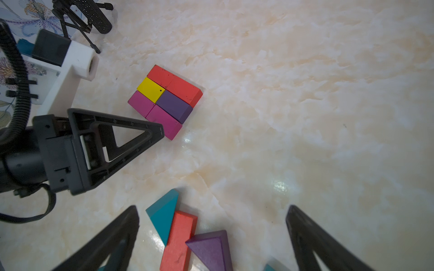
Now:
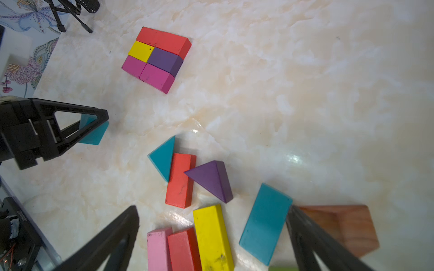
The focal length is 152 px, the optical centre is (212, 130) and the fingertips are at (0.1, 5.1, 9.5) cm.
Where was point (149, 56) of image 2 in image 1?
[158, 98]
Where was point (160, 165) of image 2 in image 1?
[159, 223]
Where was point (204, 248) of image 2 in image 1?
out of view
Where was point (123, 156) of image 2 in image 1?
[117, 199]
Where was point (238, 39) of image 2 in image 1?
[249, 101]
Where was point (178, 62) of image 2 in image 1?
[188, 111]
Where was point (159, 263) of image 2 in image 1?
out of view
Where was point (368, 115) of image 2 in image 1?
[371, 213]
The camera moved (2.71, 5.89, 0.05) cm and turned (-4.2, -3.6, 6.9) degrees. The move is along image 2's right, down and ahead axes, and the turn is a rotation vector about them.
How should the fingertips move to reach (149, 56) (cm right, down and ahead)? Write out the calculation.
Same point in image 1: (158, 98)
Lens distortion: small, but non-square pixels can throw off triangulation
Depth by eye ≈ 26.6 cm
Right of the camera ≈ -11.0 cm
Down from the camera ≈ -12.0 cm
From the fingertips = (right, down, depth) - fingertips = (-11.0, -12.0, 26.6) - (0.1, 5.1, 9.5) = (-11.1, -17.1, 17.1) cm
Between the fingers? no
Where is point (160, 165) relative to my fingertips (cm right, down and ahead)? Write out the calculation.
Same point in image 1: (159, 223)
Lens distortion: small
Corrected for the turn = (159, 223) rotated by (4.2, 3.6, -6.9) degrees = (182, 212)
Disparity in y = 212 - 165 = 47 px
Pixels from centre = 212 - 130 = 82 px
Depth = (focal length × move down - pixels from centre × move ahead) / disparity = (152 × 5.89 - 82 × 0.05) / 47 = (895.28 - 4.1) / 47 = 891.18 / 47 = 19.0 cm
Right of the camera ≈ -6.4 cm
Down from the camera ≈ 4.1 cm
From the fingertips = (right, down, depth) - fingertips = (-6.4, 4.1, 19.0) - (0.1, 5.1, 9.5) = (-6.5, -1.0, 9.5) cm
Between the fingers? no
